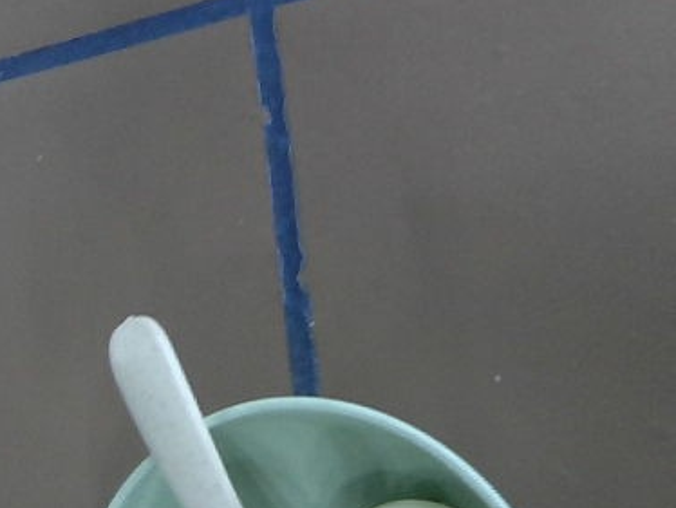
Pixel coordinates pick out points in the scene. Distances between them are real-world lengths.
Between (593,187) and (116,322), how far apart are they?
0.569 ft

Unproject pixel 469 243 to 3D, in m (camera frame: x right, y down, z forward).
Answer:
(0.042, -0.004, 0.277)

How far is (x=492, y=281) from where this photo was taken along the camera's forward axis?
0.900ft

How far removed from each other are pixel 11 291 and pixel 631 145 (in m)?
0.231

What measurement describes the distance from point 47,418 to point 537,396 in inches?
7.00

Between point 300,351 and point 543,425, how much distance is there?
8.1 centimetres

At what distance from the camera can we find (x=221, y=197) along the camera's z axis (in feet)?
0.988

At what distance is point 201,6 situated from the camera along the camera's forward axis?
30.9 centimetres

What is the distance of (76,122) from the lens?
320 millimetres

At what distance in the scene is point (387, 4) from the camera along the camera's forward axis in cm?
29.0

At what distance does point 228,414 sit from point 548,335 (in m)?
0.105

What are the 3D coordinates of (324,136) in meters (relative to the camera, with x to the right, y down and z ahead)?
(-0.005, -0.041, 0.292)

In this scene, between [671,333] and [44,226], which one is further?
[44,226]

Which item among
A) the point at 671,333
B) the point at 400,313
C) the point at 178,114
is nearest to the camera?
the point at 671,333

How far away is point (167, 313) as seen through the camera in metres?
0.303

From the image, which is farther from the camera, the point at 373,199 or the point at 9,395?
the point at 9,395

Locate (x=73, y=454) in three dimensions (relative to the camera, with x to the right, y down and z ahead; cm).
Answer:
(-9.8, 7.5, 30.8)

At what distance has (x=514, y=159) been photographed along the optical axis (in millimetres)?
275

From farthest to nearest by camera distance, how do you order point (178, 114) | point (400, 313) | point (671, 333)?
1. point (178, 114)
2. point (400, 313)
3. point (671, 333)

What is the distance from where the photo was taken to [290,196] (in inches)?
11.57

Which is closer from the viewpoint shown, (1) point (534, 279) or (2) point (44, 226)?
(1) point (534, 279)

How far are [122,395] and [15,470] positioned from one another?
0.187 feet

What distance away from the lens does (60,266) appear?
0.316 meters
